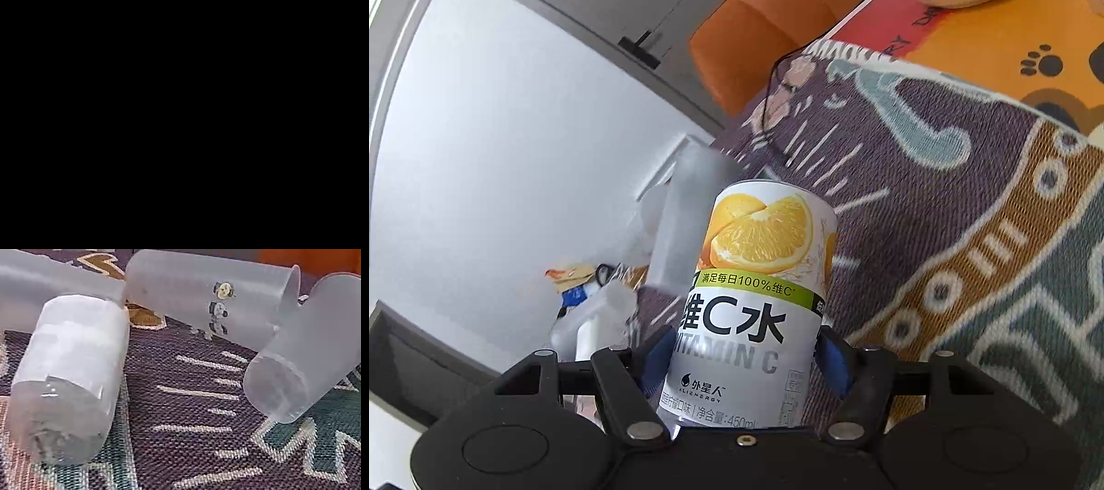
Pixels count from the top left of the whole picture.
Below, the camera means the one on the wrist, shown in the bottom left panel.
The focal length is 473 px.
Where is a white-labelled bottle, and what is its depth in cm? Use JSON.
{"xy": [66, 376], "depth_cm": 24.4}
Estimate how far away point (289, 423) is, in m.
0.332
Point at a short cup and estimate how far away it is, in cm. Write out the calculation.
Position in the image: (318, 346)
Edge pixels: (287, 313), (342, 379)
Apparent size = √((342 − 287)² + (379 − 313)²) = 86 px
True size ≈ 6.7 cm
Depth = focal length × true size ÷ apparent size = 473 × 6.7 ÷ 86 = 36.9 cm
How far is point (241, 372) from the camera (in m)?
0.382
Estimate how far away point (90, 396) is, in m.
0.245
